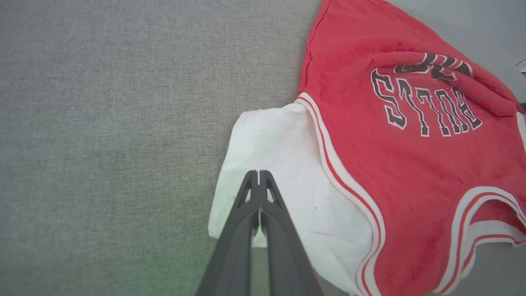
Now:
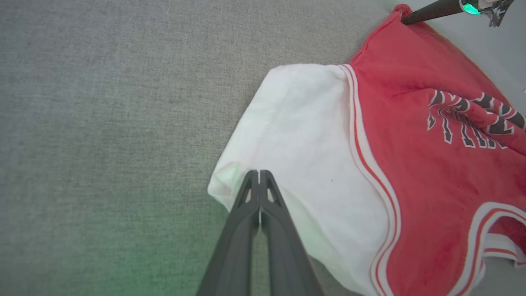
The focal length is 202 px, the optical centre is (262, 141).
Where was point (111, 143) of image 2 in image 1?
[118, 189]
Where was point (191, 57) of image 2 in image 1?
[178, 100]
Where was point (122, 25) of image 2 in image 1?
[114, 80]
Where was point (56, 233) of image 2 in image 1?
[83, 272]
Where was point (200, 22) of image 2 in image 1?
[183, 65]
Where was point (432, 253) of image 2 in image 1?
[422, 251]
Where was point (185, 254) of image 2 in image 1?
[190, 277]
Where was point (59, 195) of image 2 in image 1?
[81, 240]
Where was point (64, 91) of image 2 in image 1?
[73, 149]
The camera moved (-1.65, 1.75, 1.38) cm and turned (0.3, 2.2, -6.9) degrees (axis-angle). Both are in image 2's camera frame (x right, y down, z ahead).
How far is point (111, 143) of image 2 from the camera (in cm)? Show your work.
In image 1: (118, 189)
Lens distortion: small
Corrected for the turn = (118, 189) rotated by (-0.3, -2.2, 6.9) degrees = (101, 173)
Shift in y = 173 − 143 = 30 px
Pixels from centre = 173 − 141 = 32 px
Depth = (focal length × move down − pixels from centre × move ahead) ÷ shift = (202 × 1.75 − 32 × 1.38) ÷ 30 = (353.5 − 44.16) ÷ 30 = 309.34 ÷ 30 = 10.3 cm
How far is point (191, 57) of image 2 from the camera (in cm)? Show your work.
In image 1: (178, 100)
Lens distortion: small
Corrected for the turn = (178, 100) rotated by (-0.3, -2.2, 6.9) degrees = (174, 90)
Shift in y = 90 − 57 = 33 px
Pixels from centre = 90 − 141 = -51 px
Depth = (focal length × move down − pixels from centre × move ahead) ÷ shift = (202 × 1.75 − (-51) × 1.38) ÷ 33 = (353.5 − (-70.38)) ÷ 33 = 423.88 ÷ 33 = 12.8 cm
